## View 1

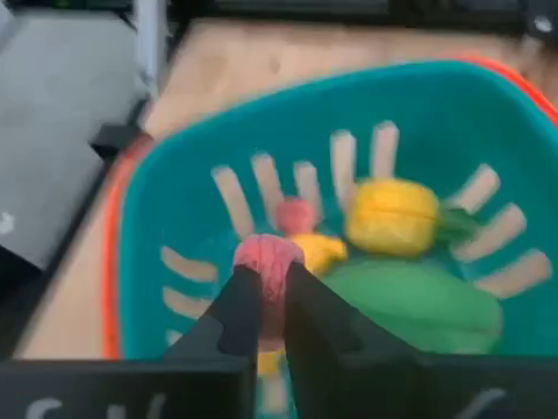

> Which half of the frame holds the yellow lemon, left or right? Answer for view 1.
right
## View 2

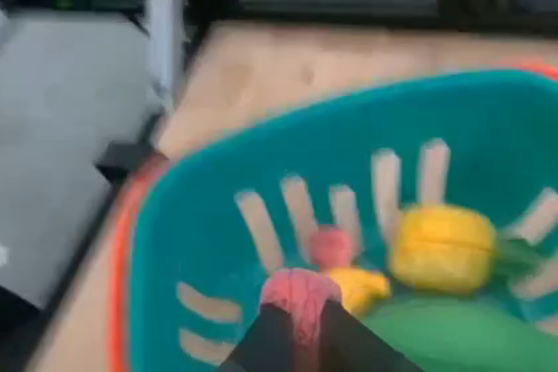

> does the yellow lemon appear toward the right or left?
right
